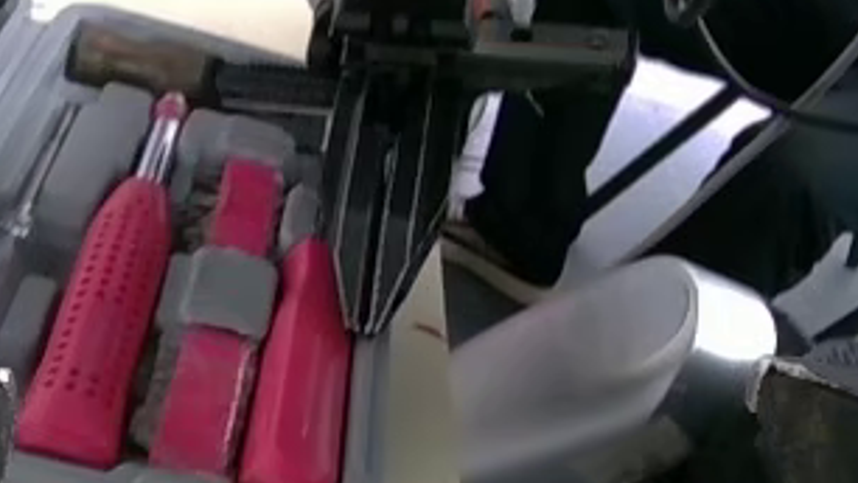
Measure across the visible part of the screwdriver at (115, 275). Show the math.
Physical size ~ 2.0 cm
Edge pixels: (77, 266), (159, 286)
Size in the image = sqrt((159 - 77)**2 + (286 - 266)**2) = 84 px
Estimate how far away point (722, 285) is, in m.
0.44
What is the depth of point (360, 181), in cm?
28.3
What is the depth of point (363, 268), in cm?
27.1
